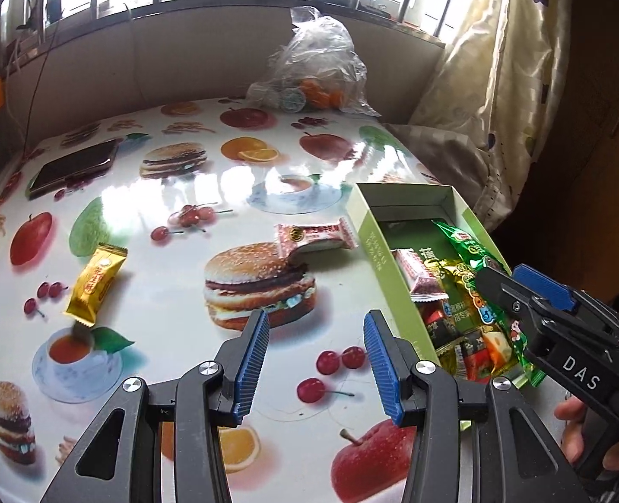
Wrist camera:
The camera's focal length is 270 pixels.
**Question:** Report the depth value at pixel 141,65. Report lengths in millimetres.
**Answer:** ~345 millimetres

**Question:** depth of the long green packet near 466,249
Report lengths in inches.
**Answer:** ~9.4 inches

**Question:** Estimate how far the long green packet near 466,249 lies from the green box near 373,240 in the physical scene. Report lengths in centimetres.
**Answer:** ~10.3 centimetres

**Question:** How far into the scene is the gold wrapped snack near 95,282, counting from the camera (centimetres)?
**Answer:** ~16.6 centimetres

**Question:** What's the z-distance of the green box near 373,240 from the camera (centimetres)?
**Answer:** ~23.5 centimetres

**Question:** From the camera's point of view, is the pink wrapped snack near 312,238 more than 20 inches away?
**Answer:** no

